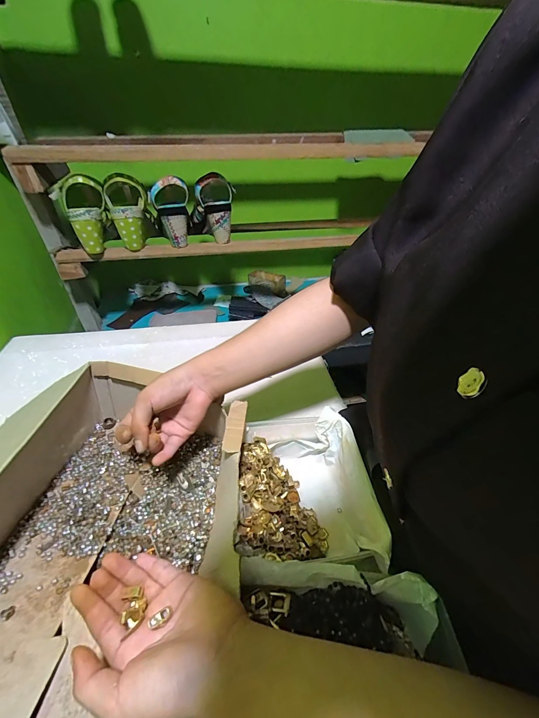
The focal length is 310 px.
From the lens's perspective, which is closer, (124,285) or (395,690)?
(395,690)

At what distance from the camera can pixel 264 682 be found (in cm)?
17.7

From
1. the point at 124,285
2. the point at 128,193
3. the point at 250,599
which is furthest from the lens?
the point at 124,285

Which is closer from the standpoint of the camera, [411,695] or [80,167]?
[411,695]

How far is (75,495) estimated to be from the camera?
355 millimetres

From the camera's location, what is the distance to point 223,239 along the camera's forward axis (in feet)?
2.33

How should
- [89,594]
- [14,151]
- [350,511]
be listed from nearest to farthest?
1. [89,594]
2. [350,511]
3. [14,151]

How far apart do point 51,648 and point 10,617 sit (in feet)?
0.16

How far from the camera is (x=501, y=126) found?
0.17 metres

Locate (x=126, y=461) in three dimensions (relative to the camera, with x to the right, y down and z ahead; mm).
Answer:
(-183, 132, 392)

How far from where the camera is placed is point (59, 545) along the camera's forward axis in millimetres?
312

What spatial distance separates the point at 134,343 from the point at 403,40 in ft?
3.23

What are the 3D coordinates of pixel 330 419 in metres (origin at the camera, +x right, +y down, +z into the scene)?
(0.079, 0.078, 0.396)

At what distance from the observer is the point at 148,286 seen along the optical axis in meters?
1.02

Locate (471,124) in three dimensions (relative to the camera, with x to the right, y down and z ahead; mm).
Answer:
(115, -133, 174)

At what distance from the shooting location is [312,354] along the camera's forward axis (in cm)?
35.8

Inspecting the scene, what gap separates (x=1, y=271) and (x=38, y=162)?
8.69 inches

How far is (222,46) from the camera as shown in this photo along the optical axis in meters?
0.69

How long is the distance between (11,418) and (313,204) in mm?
966

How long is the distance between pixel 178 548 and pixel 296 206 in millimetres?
981

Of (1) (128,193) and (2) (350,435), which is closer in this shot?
(2) (350,435)

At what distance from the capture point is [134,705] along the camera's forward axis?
6.76 inches

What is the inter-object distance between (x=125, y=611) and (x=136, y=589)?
0.01 m
